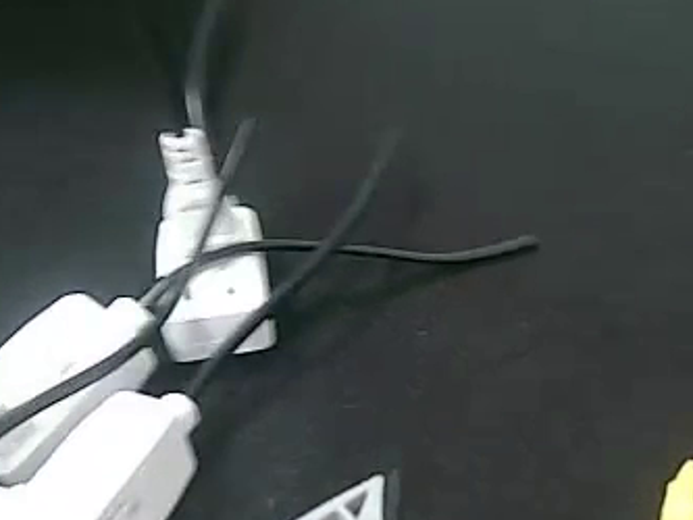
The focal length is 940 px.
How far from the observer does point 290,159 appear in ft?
1.12

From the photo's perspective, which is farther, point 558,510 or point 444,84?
point 444,84

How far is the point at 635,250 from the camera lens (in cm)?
30.9

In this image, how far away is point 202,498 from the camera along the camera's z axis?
0.25 m

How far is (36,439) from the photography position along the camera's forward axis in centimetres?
23.7

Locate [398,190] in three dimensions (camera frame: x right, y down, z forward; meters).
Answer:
(0.018, -0.024, 0.330)

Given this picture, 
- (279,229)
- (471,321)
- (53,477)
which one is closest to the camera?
(53,477)

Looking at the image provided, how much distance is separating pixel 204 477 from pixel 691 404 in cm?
13.9

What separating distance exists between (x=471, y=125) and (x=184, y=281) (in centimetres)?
14.4

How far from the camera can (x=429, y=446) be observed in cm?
25.7

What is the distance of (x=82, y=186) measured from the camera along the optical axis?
0.33 metres

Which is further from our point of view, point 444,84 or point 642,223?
point 444,84

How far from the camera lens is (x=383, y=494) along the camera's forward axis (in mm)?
115

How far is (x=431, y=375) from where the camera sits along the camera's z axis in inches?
10.78

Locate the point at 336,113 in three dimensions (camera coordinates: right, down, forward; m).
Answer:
(-0.004, -0.055, 0.362)

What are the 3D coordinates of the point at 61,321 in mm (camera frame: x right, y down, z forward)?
(-74, 17, 258)

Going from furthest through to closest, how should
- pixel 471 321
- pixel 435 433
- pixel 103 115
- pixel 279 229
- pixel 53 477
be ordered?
pixel 103 115 → pixel 279 229 → pixel 471 321 → pixel 435 433 → pixel 53 477

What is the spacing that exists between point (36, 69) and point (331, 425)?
202 millimetres

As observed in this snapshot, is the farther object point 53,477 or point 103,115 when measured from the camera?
point 103,115

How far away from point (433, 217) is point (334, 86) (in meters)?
0.08

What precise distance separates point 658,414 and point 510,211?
93 millimetres

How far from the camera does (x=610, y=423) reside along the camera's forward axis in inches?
10.25

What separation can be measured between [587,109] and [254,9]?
14.7 cm
